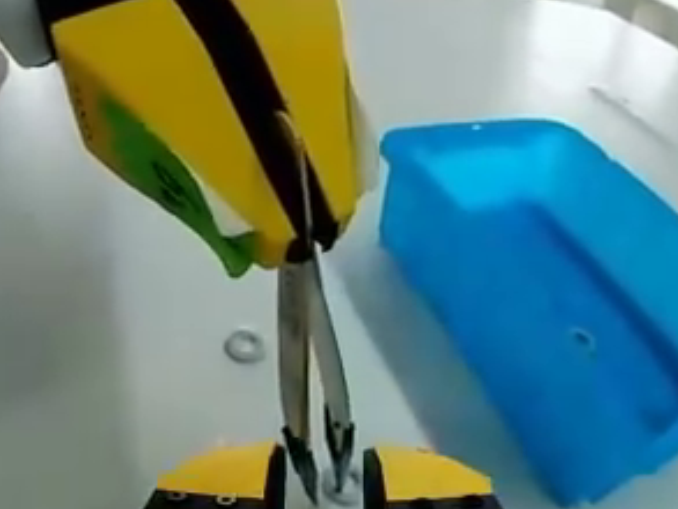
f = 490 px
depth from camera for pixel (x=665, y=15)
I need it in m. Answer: 2.199
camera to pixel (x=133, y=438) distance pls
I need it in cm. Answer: 14.6
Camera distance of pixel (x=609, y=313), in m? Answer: 0.212
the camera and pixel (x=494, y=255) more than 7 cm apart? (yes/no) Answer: Yes
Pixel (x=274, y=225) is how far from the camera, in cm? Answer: 6.6
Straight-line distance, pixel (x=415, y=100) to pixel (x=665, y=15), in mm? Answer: 2947
